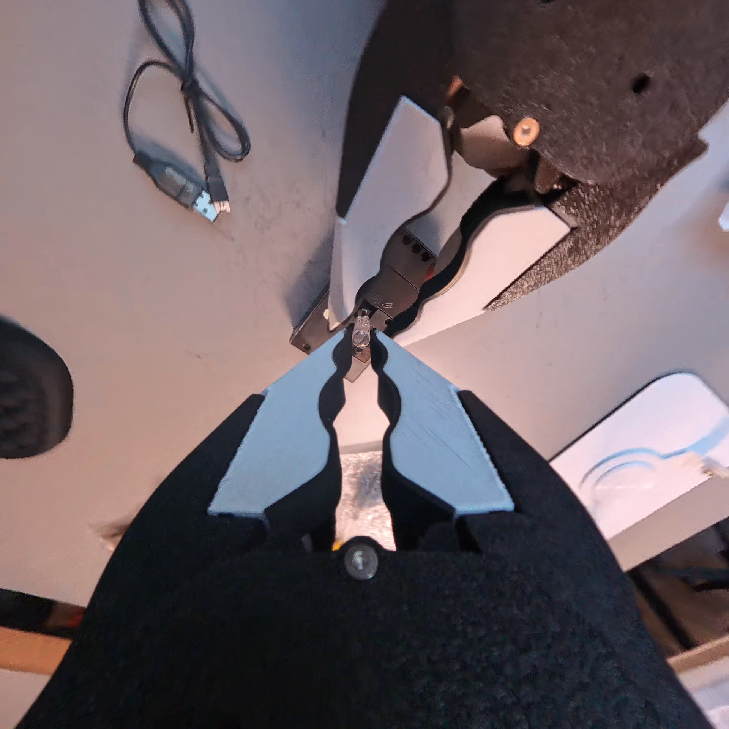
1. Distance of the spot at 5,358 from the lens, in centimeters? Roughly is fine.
21
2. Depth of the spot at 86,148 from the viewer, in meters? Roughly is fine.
0.17
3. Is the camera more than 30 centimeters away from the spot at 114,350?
no
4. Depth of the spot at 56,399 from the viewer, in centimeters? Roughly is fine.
23
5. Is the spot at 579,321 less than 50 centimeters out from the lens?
yes
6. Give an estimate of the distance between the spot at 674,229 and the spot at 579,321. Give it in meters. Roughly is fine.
0.08
